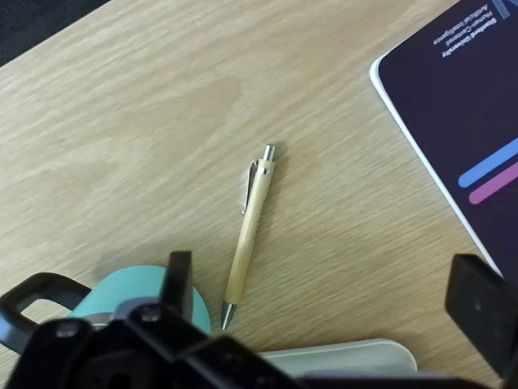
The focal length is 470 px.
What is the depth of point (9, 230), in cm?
33.2
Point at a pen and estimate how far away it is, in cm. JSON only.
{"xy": [262, 165], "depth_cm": 31.7}
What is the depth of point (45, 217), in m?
0.331
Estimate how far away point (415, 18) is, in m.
0.305
